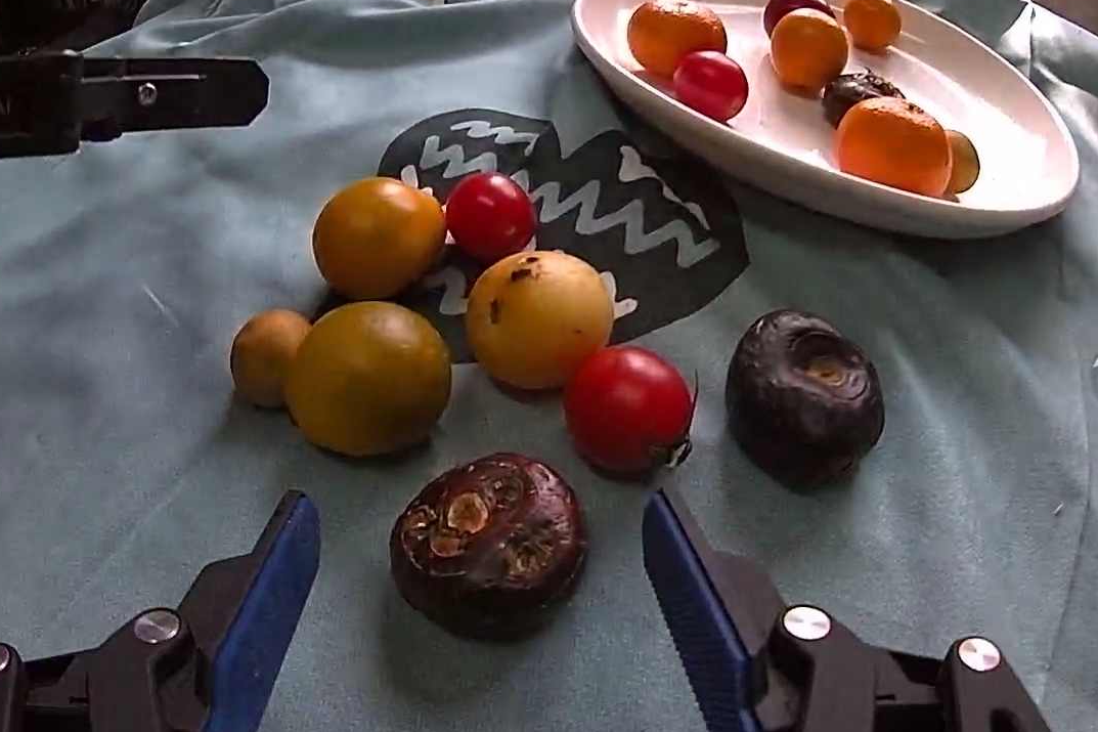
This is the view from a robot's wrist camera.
Of the dark brown fruit and the white oval plate, the one sitting further away is the white oval plate.
The physical width of the dark brown fruit comes out to 1.6 inches.
The segment joining the dark brown fruit at x=489, y=559 and the white oval plate at x=1006, y=185 has a length of 10.6 inches.
